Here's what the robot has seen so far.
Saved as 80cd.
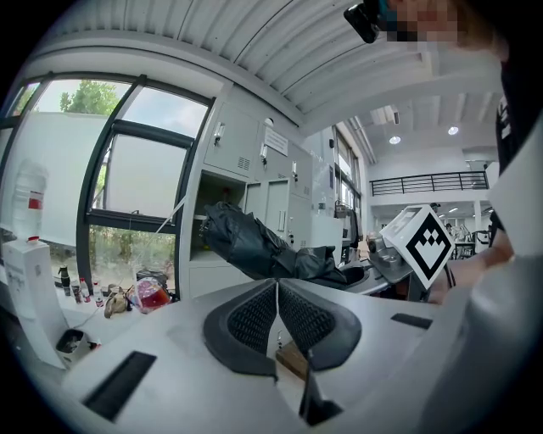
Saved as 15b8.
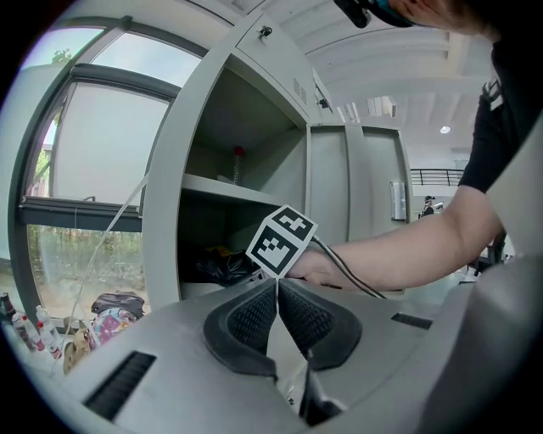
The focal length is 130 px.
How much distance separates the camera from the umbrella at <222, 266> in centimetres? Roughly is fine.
25 cm
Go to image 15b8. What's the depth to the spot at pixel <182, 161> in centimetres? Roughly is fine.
10 cm
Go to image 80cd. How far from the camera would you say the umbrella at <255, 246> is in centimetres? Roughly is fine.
15 cm
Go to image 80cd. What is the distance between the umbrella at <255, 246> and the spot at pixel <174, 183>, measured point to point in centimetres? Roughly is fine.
134 cm
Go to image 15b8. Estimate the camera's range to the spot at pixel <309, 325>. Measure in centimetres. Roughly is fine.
7 cm
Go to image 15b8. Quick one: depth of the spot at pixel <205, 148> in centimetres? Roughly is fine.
45 cm
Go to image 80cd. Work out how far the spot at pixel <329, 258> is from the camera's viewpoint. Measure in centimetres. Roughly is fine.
17 cm
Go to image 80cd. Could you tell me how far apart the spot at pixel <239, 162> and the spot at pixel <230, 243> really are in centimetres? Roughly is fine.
61 cm
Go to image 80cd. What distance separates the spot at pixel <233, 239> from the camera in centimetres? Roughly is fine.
15 cm
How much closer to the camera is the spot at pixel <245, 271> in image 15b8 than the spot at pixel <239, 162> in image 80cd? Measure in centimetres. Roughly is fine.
40 cm
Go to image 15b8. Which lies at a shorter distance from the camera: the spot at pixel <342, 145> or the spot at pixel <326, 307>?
The spot at pixel <326, 307>
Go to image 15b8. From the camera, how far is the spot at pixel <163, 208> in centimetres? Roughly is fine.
9 cm
